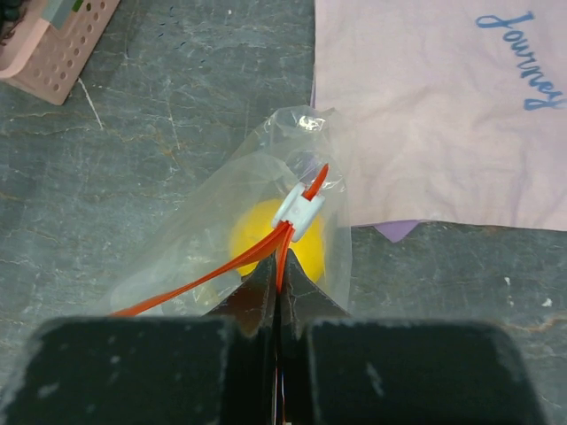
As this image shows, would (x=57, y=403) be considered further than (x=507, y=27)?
No

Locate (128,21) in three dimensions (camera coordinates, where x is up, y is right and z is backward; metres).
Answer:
(0.220, -0.177, -0.392)

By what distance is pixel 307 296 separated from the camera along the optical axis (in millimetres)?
93

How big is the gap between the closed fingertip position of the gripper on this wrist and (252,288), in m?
0.05

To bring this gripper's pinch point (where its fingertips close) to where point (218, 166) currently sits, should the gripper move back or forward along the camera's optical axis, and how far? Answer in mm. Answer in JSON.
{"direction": "forward", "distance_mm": 224}

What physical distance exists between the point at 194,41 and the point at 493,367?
0.43 m

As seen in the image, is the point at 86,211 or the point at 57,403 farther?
the point at 86,211

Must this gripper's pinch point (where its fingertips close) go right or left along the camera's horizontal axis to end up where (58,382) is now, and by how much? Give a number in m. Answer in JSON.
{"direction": "left", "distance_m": 0.018}

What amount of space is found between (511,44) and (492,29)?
26 millimetres

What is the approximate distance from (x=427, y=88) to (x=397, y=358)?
388mm

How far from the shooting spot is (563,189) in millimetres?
362

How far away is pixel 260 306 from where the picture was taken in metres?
0.09

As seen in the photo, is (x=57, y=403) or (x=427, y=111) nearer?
(x=57, y=403)

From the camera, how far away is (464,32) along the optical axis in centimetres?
36.3

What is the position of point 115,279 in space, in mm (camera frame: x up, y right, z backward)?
(-69, -175, -359)

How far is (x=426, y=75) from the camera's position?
36.2cm

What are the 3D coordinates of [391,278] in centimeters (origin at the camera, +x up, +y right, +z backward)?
(-6.8, 11.3, -36.2)

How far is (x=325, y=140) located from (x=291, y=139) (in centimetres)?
3.6

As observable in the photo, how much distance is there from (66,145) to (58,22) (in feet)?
0.40

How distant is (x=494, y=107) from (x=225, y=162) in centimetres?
29.1

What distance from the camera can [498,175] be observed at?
36.2 centimetres

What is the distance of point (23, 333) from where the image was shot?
0.35 m

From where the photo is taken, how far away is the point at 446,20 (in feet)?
1.20

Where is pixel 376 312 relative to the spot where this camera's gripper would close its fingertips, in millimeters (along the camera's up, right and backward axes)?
(-85, 97, -205)

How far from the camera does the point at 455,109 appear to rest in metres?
0.36
